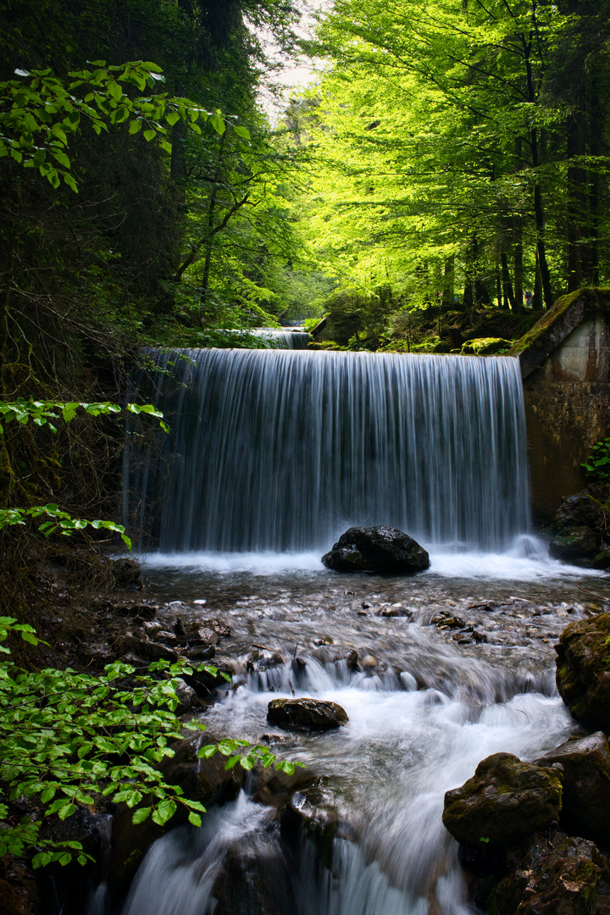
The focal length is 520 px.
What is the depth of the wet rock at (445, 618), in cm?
539.3
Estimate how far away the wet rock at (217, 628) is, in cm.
501.6
